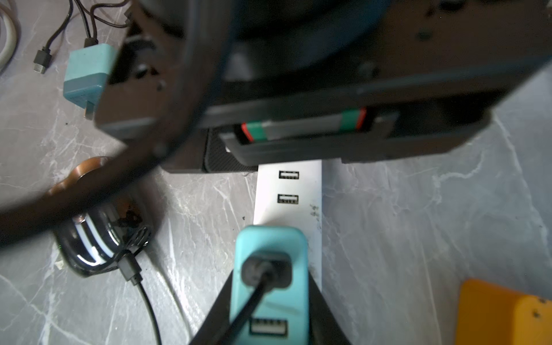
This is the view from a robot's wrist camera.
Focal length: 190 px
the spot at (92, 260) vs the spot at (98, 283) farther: spot at (98, 283)
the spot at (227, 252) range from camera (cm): 13.7
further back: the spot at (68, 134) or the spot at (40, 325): spot at (68, 134)
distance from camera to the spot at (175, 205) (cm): 15.1
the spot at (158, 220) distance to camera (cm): 14.9
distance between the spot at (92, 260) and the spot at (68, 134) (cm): 13.3
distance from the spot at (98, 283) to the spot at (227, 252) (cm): 9.9
